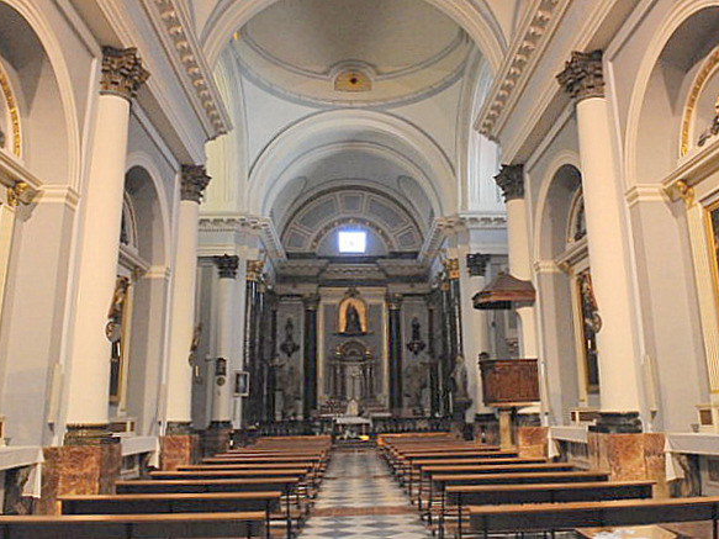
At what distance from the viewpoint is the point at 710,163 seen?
6321 mm

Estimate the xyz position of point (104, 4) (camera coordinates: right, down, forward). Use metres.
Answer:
(-2.74, -2.85, 6.77)

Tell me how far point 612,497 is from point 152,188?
24.5 ft

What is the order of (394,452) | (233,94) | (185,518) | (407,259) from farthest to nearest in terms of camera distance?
(407,259) > (233,94) > (394,452) > (185,518)

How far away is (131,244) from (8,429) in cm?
393

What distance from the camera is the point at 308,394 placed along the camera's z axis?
24206mm

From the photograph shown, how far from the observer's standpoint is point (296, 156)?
19955 mm

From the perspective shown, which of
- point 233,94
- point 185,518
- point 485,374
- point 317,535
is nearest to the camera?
point 185,518

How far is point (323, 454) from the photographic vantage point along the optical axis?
12004mm

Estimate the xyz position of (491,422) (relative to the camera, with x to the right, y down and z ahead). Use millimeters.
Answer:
(3291, 3815, 15789)

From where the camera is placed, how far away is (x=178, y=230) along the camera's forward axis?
10.5 meters

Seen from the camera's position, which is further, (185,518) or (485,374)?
(485,374)

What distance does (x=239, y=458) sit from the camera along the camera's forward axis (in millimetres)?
9129

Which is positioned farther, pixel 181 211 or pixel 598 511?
pixel 181 211

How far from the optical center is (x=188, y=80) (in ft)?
31.5

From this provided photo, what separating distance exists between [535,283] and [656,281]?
140 inches

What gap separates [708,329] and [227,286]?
479 inches

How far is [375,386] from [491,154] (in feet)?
36.1

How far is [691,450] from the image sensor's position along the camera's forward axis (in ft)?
19.9

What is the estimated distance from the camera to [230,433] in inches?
609

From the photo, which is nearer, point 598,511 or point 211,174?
point 598,511

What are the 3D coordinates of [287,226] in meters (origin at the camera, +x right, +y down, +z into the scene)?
(-2.95, -1.78, 26.01)

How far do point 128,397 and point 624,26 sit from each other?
817cm
